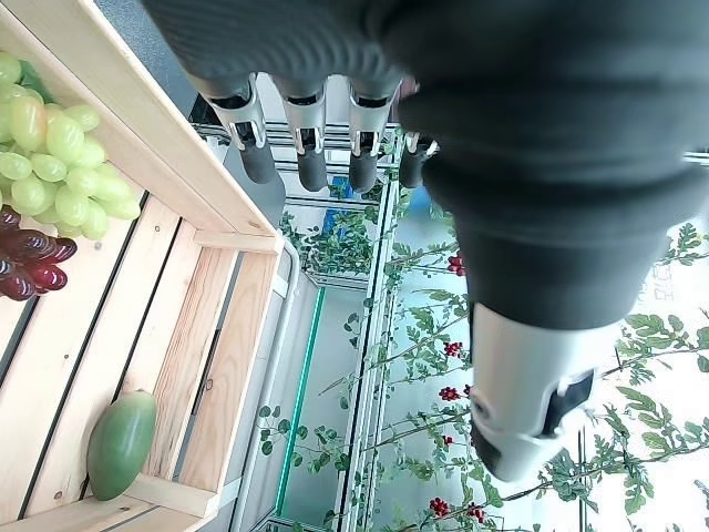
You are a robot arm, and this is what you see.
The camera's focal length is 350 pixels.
### Work out how far the spot at column 597, row 42 is from the camera's viewpoint. No need to be exact. Answer in a sentence.
The spot at column 597, row 42 has a depth from the camera of 4 cm.

### does the spot at column 218, row 330 sit further than 23 cm away from the lens
Reply YES or NO.
YES.

### Estimate the distance from the camera to the spot at column 305, row 113. No need to be exact. Answer in a sentence.
The camera depth at the spot at column 305, row 113 is 15 cm.

### How far off is the spot at column 432, row 176 from whoever took this picture? No need to be exact. Answer in a sentence.
Relative to the camera, the spot at column 432, row 176 sits at a depth of 6 cm.

### Which is the far one, the spot at column 23, row 175 or the spot at column 244, row 263? Answer in a sentence.
As for the spot at column 23, row 175 and the spot at column 244, row 263, the farther away is the spot at column 244, row 263.

### depth from camera for the spot at column 267, row 59
No need to be exact. Answer in a sentence.
The depth of the spot at column 267, row 59 is 8 cm.

